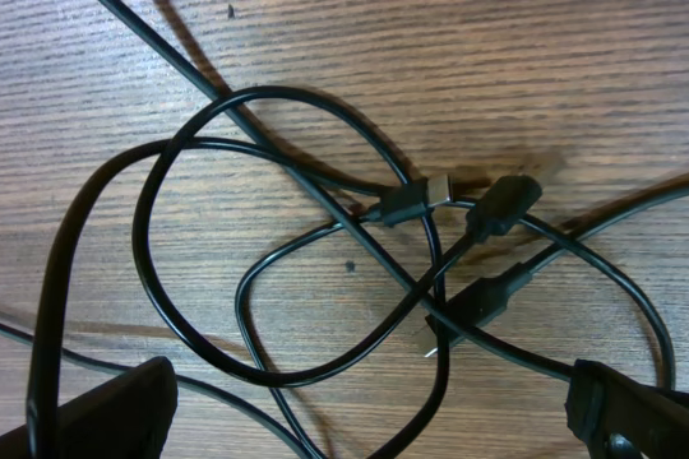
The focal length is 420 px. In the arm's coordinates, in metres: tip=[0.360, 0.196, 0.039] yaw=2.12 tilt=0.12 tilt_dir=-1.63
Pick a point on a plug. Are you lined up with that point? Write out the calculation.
Plug: pixel (479, 304)
Where the gripper would land: (394, 285)
Gap right in the image: about 0.027 m
Gap up in the image: about -0.001 m
Image right, in the arm's axes = (cos(yaw), sin(yaw)) = (cos(2.12), sin(2.12)) = (-0.522, 0.853)
Image up, in the arm's axes = (-sin(yaw), cos(yaw)) = (-0.853, -0.522)
Move = gap right * image right + gap up * image up = 0.027 * (-0.522, 0.853) + (-0.001) * (-0.853, -0.522) = (-0.013, 0.024) m
Target = tip + move = (0.360, 0.196) + (-0.013, 0.024) = (0.347, 0.220) m
Length of the move = sqrt((-0.013)^2 + 0.024^2) = 0.027 m
Lined up (within 0.02 m)? 0.027 >= 0.02, so no
